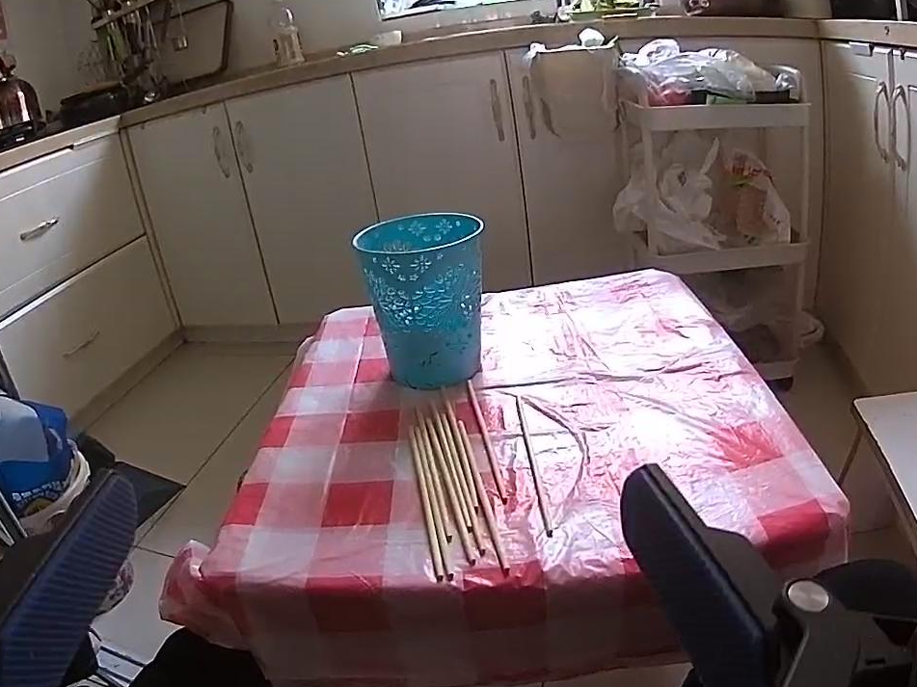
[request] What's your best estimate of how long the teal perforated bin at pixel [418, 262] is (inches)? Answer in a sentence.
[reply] I make the teal perforated bin at pixel [418, 262] about 7.7 in.
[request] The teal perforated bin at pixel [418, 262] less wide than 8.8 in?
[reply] yep
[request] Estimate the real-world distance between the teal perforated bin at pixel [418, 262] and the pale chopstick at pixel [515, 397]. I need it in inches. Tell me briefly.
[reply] Looks like 6.6 in.
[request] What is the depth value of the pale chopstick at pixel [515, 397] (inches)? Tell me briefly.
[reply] Roughly 22.8 in.
